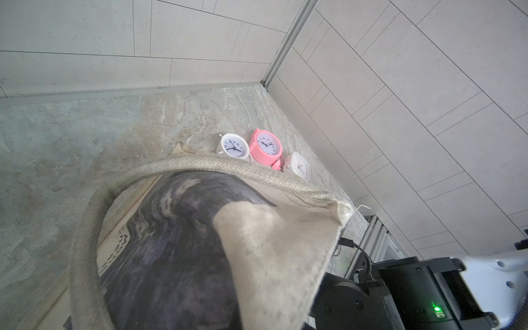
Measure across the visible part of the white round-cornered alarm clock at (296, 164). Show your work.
Real size: about 9.5 cm
Edges: (284, 160), (310, 169)
Apparent size = sqrt((310 - 284)^2 + (169 - 160)^2) = 28 px
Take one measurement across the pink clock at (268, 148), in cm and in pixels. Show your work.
Real size: about 10.7 cm
Edges: (250, 141), (281, 154)
Apparent size = sqrt((281 - 250)^2 + (154 - 141)^2) = 34 px
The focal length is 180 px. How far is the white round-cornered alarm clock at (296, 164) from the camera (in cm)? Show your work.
Depth = focal length * real size / apparent size = 180 * 9.5 / 28 = 61.1 cm
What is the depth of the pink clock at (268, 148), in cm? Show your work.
Depth = focal length * real size / apparent size = 180 * 10.7 / 34 = 56.6 cm
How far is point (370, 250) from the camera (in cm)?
62.0
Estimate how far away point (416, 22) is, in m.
0.51
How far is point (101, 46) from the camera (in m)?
0.39
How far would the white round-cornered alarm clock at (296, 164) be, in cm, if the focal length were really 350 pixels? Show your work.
Depth = focal length * real size / apparent size = 350 * 9.5 / 28 = 118.8 cm
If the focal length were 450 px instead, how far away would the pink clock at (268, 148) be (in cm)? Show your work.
Depth = focal length * real size / apparent size = 450 * 10.7 / 34 = 141.6 cm
